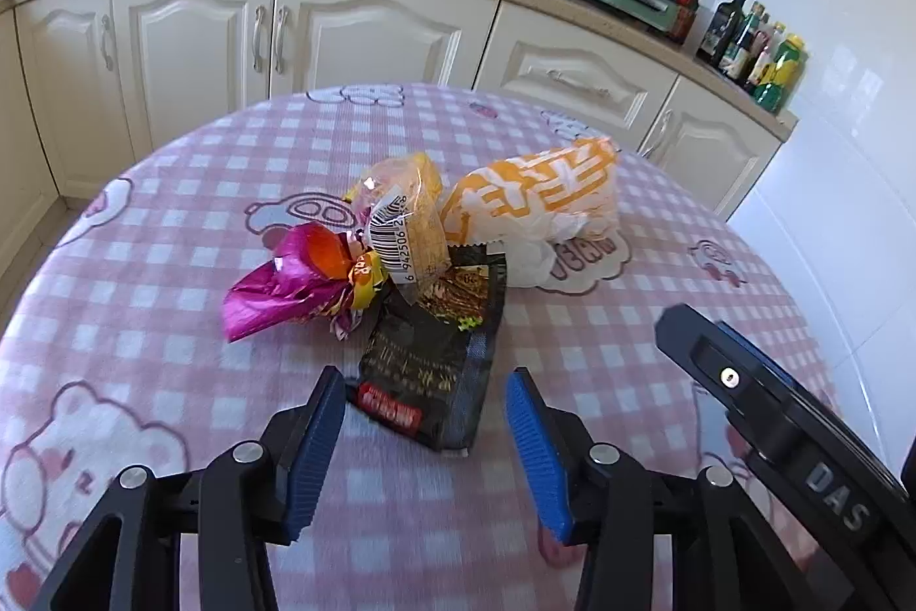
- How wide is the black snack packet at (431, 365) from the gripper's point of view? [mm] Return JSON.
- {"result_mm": 45}
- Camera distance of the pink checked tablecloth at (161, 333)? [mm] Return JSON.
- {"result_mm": 139}
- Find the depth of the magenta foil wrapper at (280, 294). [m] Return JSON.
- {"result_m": 0.138}
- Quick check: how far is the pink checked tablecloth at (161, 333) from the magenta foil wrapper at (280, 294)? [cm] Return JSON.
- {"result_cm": 5.8}
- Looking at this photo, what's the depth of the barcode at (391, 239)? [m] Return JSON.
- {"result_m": 0.142}
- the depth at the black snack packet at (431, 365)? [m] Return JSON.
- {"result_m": 0.143}
